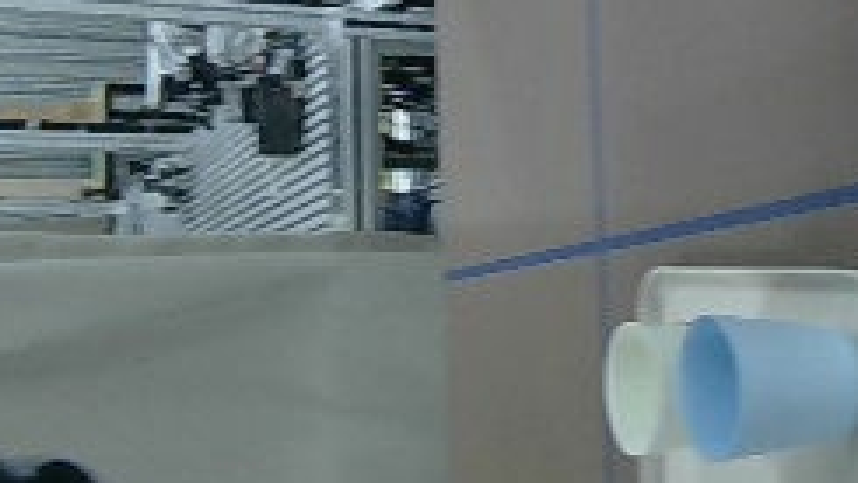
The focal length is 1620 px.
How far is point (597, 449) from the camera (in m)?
1.191
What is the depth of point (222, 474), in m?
1.988
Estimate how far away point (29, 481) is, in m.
0.368
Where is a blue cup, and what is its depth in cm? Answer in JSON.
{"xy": [772, 386], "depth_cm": 80.8}
